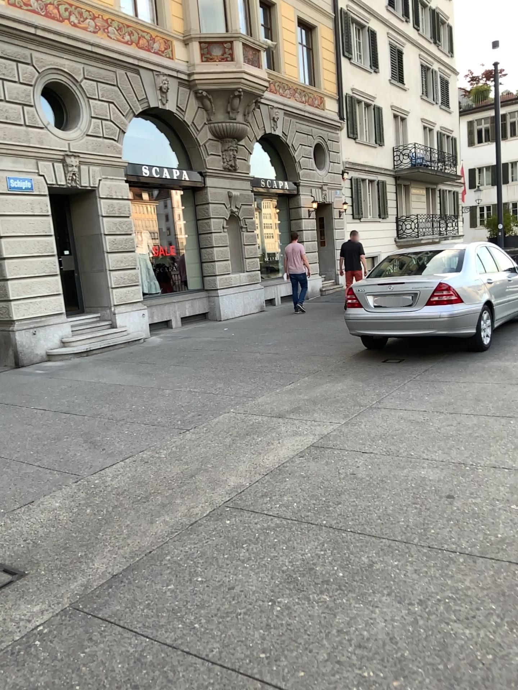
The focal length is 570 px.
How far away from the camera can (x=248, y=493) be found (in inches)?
143

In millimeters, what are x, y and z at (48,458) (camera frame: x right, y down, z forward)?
(-1668, 910, 4523)

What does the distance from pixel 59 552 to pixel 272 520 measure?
117 centimetres

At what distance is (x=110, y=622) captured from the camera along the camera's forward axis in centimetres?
242

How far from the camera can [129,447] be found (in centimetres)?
467

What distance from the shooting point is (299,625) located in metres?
2.27

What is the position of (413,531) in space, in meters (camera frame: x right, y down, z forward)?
(0.78, 0.96, 2.93)

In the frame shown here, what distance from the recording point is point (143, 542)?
10.2ft

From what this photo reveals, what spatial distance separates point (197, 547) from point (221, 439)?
5.74ft

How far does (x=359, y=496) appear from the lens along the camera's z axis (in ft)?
11.2

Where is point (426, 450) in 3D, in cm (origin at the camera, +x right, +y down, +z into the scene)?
(117, 75, 403)

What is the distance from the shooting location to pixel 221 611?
2.41 m

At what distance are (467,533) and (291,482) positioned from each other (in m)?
1.20

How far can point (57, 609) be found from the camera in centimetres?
257

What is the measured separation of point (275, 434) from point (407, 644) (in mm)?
2693

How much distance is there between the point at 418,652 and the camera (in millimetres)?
2055
